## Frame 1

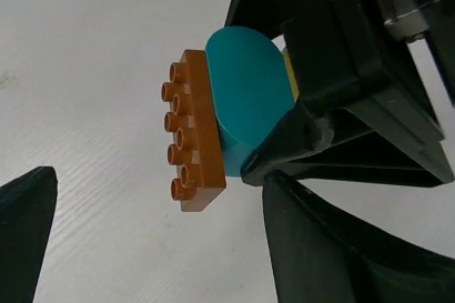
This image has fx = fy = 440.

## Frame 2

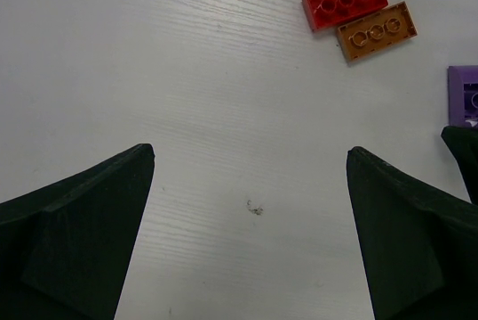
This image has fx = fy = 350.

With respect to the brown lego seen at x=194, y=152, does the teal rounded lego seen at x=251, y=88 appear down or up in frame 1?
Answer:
up
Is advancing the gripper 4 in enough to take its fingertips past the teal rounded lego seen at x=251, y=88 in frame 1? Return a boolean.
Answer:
true
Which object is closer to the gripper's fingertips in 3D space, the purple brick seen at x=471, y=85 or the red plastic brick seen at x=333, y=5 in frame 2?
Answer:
red plastic brick
